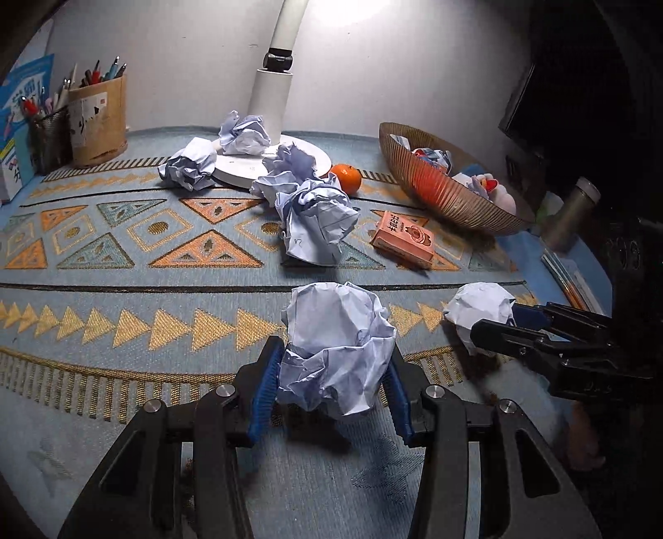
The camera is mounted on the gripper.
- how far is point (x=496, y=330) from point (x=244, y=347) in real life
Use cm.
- Just about 15.2 cm.
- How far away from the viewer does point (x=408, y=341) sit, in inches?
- I'd estimate 6.6 in.
